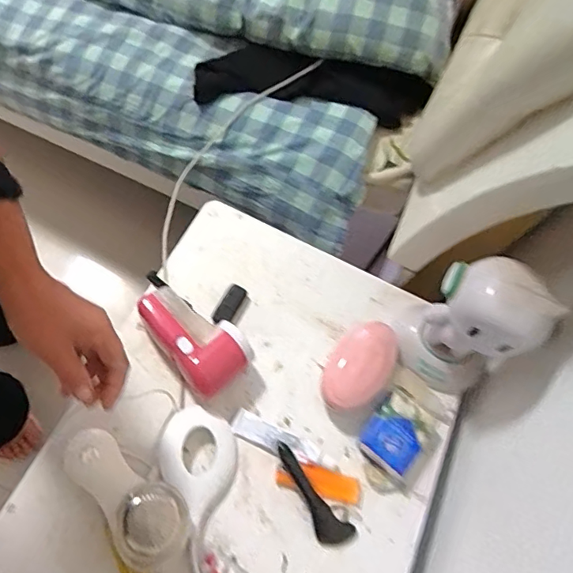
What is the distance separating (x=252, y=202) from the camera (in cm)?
72.7

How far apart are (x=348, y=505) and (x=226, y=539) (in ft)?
0.42

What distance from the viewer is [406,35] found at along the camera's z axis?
69.6 centimetres

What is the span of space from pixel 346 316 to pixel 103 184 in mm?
706

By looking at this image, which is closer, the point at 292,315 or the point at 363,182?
the point at 292,315

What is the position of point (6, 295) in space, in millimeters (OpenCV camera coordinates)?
(-211, 7, 346)

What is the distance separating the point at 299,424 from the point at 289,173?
34.1 centimetres

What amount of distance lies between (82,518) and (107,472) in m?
0.06

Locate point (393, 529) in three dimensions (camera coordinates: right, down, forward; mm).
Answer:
(106, 244, 532)

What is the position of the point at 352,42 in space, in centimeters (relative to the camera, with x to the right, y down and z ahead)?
(9.8, -36.3, 69.8)

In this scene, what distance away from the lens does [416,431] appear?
1.778 ft

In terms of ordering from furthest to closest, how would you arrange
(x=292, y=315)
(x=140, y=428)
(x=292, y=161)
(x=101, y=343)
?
(x=292, y=161) → (x=292, y=315) → (x=140, y=428) → (x=101, y=343)

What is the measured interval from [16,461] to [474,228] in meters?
0.89

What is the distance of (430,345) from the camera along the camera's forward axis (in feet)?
1.90

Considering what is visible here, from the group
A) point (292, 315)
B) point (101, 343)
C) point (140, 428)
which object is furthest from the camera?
point (292, 315)

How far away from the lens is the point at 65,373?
0.37m

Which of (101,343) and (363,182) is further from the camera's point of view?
(363,182)

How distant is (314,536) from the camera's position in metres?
0.52

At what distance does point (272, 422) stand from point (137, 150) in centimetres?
49.1

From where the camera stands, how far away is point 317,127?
691mm

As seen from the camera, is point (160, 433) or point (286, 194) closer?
point (160, 433)

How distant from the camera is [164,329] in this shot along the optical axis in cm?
51.8

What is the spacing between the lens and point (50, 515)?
48.3cm
